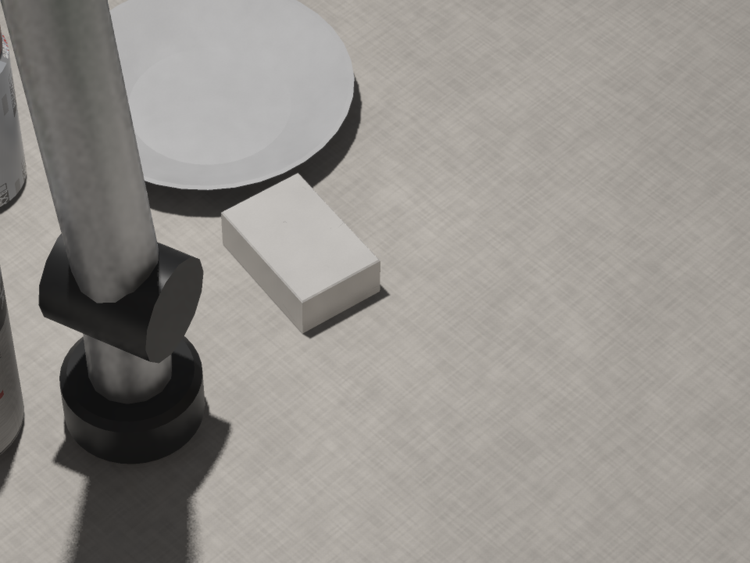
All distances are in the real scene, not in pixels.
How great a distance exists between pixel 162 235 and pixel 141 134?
0.076 m

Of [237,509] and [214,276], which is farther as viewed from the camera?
[214,276]

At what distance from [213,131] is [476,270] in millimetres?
179

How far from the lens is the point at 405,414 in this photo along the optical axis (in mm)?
1238

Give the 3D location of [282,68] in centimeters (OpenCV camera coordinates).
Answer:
(-5.5, -12.5, 139.3)

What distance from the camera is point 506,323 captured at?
127.8cm

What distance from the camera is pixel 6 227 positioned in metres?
1.318

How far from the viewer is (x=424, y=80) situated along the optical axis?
1.395m

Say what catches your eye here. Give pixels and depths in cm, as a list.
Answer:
- plate [230, 87]: 138.4 cm

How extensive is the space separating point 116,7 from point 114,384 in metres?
0.302

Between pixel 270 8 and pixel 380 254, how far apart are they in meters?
0.188

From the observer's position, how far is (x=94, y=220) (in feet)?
3.530

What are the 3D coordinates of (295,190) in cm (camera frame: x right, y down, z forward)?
(-4.4, -5.0, 130.2)

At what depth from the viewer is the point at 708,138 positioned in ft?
4.489

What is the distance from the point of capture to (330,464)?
47.90 inches

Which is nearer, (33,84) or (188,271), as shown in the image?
(33,84)

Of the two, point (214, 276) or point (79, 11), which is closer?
point (79, 11)

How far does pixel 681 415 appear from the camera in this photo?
124.0cm
